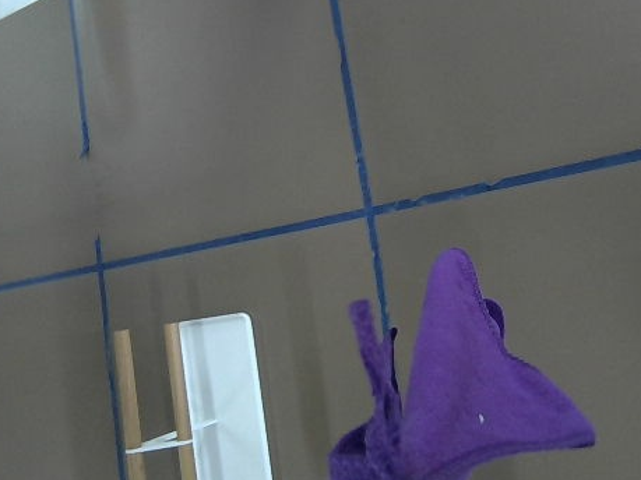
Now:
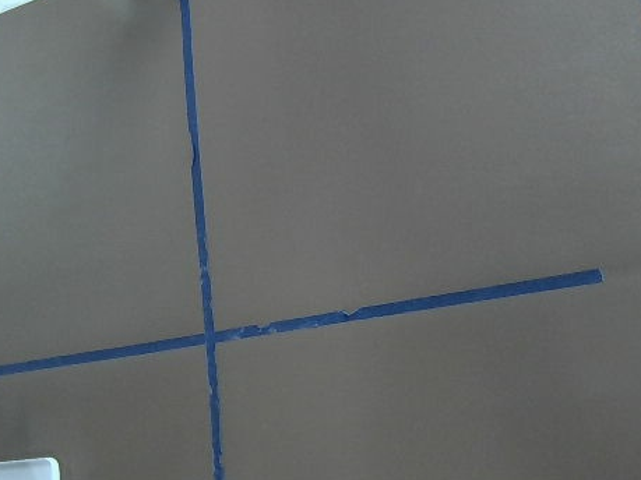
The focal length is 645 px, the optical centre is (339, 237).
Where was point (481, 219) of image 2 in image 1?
[609, 94]
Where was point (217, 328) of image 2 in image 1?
[374, 203]
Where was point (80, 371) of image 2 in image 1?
[259, 246]
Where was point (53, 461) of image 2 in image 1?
[245, 315]
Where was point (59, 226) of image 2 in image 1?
[228, 127]
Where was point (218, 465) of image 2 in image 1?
[383, 313]
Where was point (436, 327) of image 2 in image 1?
[569, 190]
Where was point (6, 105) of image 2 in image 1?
[168, 24]
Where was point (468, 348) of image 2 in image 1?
[599, 206]
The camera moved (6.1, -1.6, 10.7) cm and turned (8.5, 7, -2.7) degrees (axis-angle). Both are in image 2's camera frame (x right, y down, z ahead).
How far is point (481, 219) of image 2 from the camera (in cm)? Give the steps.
Same point in image 1: (609, 94)
Lens distortion: small
Corrected for the turn = (609, 94) rotated by (-8.5, -7, 2.7) degrees = (520, 206)
Disparity in x = 520 - 481 = 39 px
Pixels from centre = 520 - 339 = 181 px
Depth = (focal length * move right - pixels from centre * move ahead) / disparity = (645 * 6.1 - 181 * 10.7) / 39 = (3934.5 - 1936.7) / 39 = 1997.8 / 39 = 51.2 cm
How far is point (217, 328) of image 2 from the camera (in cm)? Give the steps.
Same point in image 1: (374, 203)
Lens distortion: small
Corrected for the turn = (374, 203) rotated by (-8.5, -7, 2.7) degrees = (294, 299)
Disparity in x = 294 - 217 = 77 px
Pixels from centre = 294 - 339 = -45 px
Depth = (focal length * move right - pixels from centre * move ahead) / disparity = (645 * 6.1 - (-45) * 10.7) / 77 = (3934.5 - (-481.5)) / 77 = 4416 / 77 = 57.4 cm
